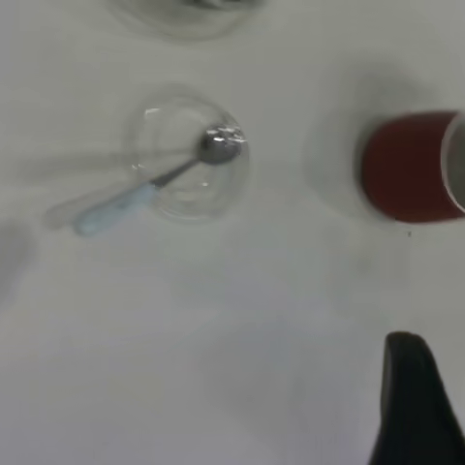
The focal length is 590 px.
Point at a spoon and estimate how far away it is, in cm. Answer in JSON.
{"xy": [141, 194], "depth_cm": 38.9}
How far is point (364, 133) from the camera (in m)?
0.509
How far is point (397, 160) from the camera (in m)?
0.469
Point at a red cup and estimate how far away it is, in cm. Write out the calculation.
Location: (422, 168)
Edge pixels: (427, 111), (434, 222)
Span in pixels = sqrt((434 - 427)**2 + (222 - 111)**2) = 111 px
True span ~ 8.9 cm
Distance from the camera = focal length * true span / span in pixels = 590 * 8.9 / 111 = 47.3 cm
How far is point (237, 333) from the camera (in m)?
0.436
